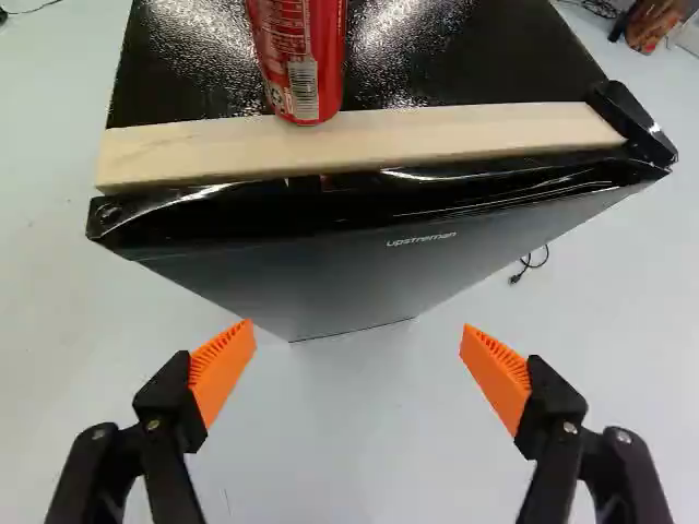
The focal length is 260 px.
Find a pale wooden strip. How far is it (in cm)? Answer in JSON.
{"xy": [437, 135], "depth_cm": 21.3}
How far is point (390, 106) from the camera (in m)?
0.219
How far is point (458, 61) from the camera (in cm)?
25.1
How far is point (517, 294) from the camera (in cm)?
108.2
